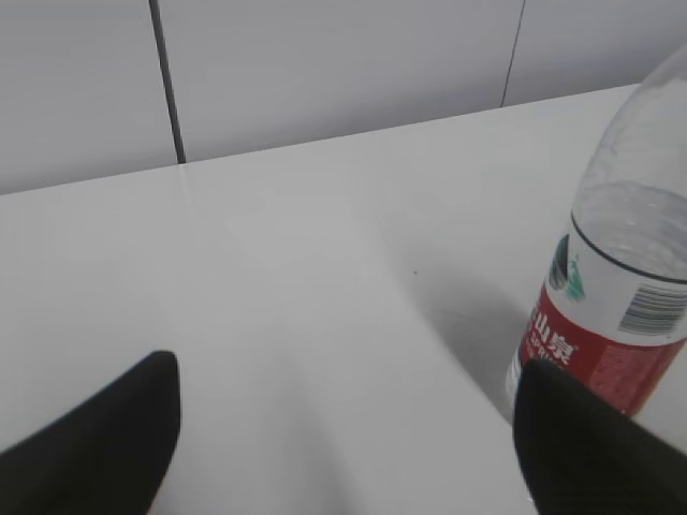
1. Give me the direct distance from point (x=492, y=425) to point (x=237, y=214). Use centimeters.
Somewhere around 25.8 cm.
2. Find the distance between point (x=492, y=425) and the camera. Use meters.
Estimated at 0.297 m.
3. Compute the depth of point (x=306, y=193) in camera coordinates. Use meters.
Estimated at 0.474 m.
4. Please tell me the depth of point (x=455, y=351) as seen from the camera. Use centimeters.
About 33.8 cm.
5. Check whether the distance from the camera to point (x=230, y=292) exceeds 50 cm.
No.
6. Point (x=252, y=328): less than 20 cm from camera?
No.
